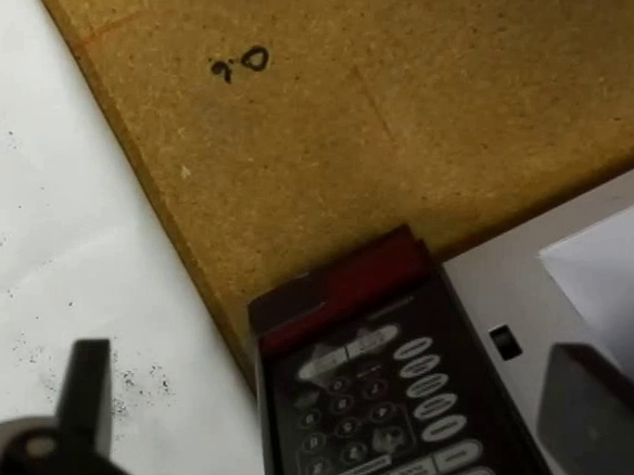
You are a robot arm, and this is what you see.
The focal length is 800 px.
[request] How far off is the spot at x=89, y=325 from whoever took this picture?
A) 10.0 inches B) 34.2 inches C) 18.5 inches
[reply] C
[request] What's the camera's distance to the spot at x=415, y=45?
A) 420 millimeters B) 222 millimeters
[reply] A
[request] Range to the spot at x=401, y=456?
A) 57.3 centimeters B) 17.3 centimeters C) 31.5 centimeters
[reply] C
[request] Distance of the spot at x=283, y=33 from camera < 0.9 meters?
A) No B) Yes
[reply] B
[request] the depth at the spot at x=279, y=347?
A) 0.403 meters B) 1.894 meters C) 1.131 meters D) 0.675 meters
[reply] A
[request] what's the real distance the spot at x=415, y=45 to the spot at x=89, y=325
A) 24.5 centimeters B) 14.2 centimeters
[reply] A
